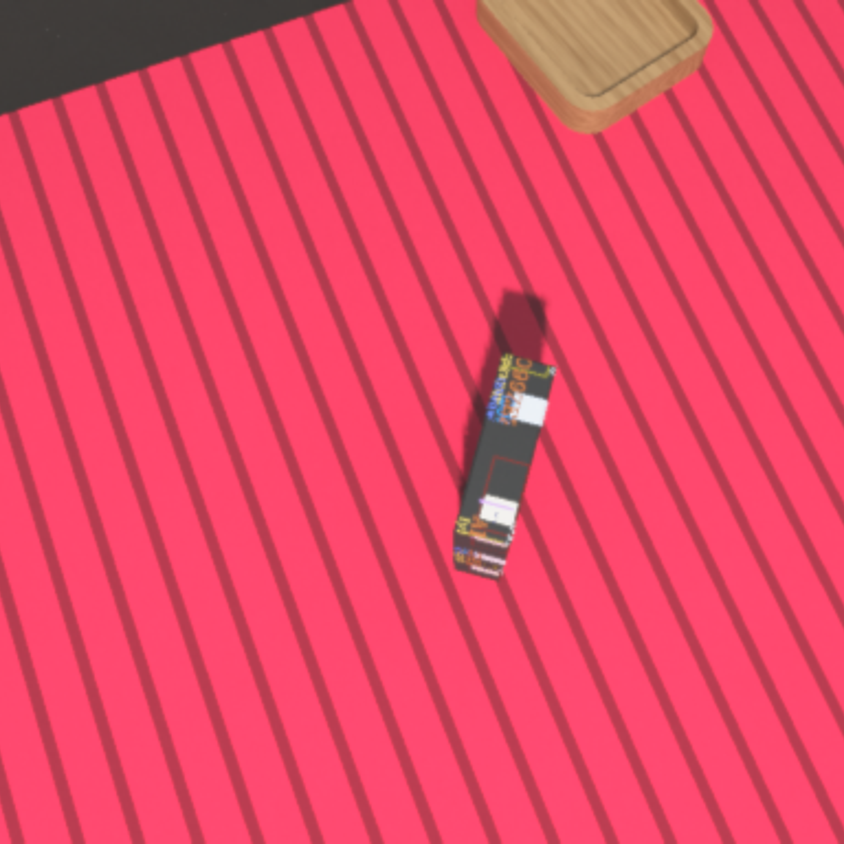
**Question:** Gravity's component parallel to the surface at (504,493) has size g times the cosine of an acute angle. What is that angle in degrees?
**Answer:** 90

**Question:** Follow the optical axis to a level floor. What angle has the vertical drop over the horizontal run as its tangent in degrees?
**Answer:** 73

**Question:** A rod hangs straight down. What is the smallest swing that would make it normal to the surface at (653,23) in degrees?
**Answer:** 0

